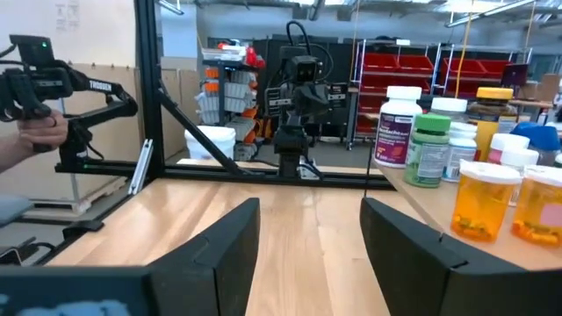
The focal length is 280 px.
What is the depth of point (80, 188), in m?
2.19
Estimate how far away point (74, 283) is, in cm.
3.4
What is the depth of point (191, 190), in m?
0.70
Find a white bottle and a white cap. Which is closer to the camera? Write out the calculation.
White bottle: pixel (463, 145), depth ≈ 39.4 cm
White cap: pixel (451, 104), depth ≈ 43.9 cm
Depths: 39.4 < 43.9
Closer to the camera: white bottle
